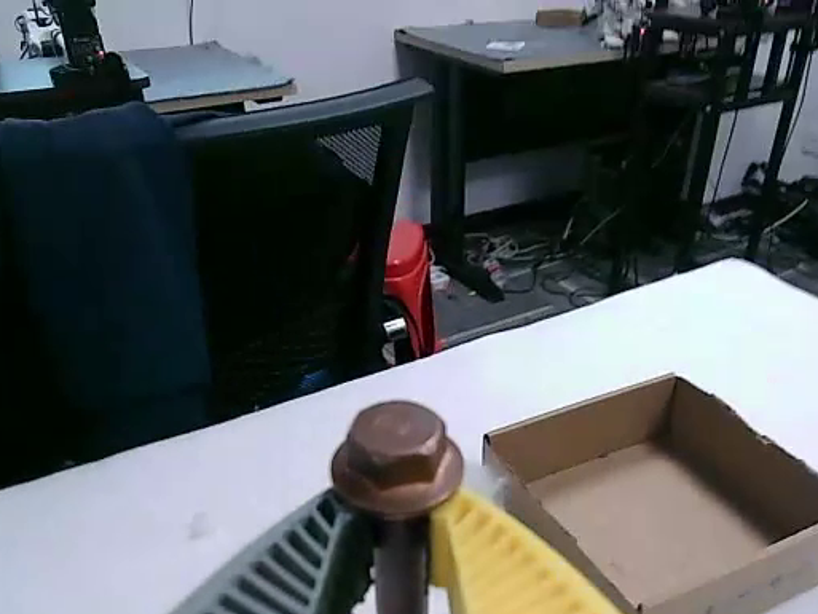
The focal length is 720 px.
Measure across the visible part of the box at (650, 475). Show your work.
Actual span ≈ 15.7 cm
Edge pixels: (574, 405), (785, 600)
Apparent span = √((785 − 574)² + (600 − 405)²) = 287 px
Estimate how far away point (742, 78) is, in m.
1.994
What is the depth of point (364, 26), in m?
2.009
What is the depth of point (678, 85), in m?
2.055
